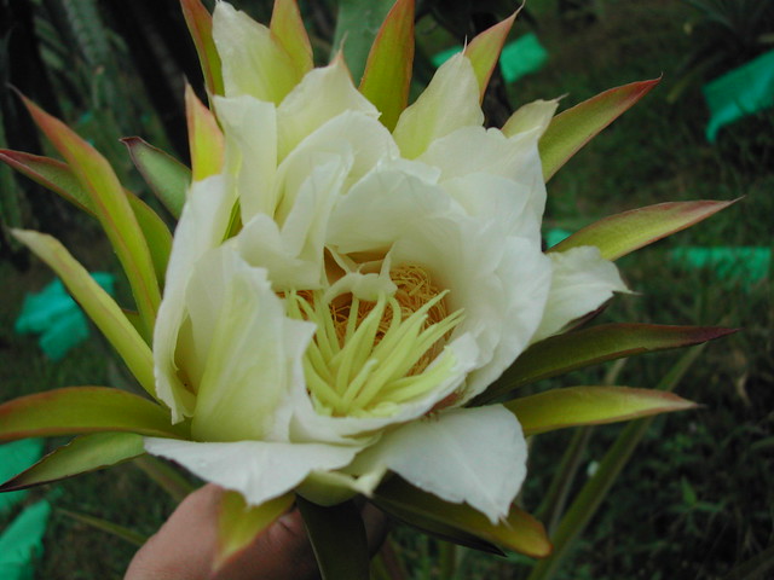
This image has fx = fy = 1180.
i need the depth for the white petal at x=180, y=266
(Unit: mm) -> 337 mm
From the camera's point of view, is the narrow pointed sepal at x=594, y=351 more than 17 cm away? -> yes
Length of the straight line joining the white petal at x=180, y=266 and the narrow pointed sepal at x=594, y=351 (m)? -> 0.134 m
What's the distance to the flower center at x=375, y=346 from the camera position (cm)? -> 39.5 cm
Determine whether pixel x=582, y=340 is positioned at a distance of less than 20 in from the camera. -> yes
